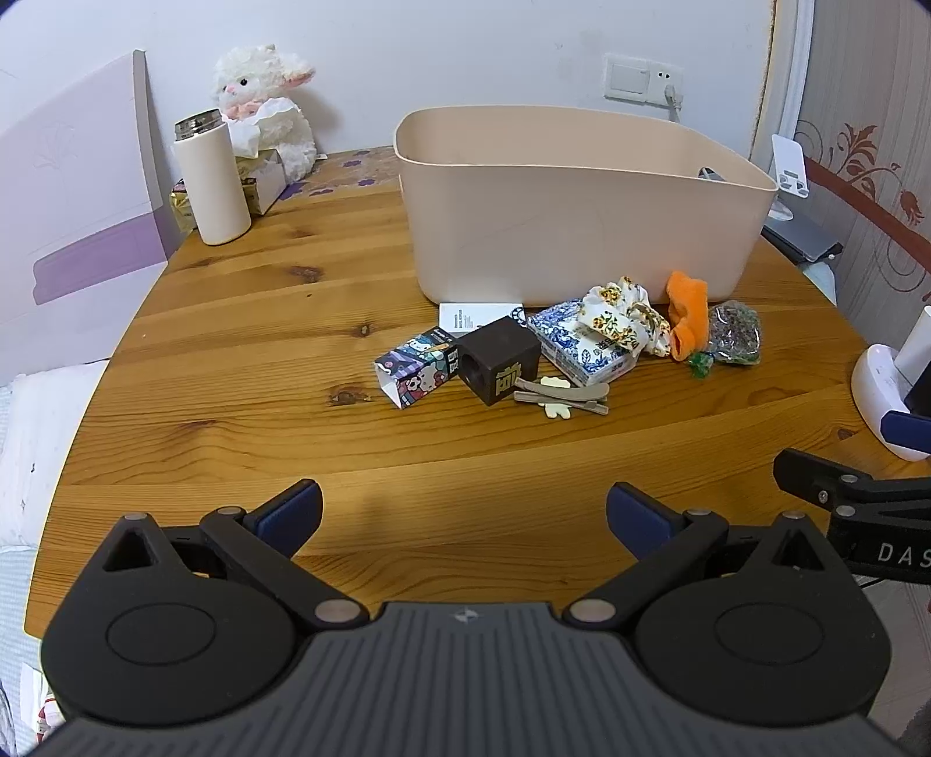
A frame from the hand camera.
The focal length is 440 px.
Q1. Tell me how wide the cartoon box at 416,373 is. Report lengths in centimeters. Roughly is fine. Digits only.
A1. 3

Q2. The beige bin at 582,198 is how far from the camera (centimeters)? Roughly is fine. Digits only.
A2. 24

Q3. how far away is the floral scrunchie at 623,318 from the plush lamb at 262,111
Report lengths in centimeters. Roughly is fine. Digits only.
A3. 53

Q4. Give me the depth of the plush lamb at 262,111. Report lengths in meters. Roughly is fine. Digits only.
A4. 0.46

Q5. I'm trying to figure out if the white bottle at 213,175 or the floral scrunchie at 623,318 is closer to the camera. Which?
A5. floral scrunchie

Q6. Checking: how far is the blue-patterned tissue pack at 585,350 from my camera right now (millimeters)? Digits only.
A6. 257

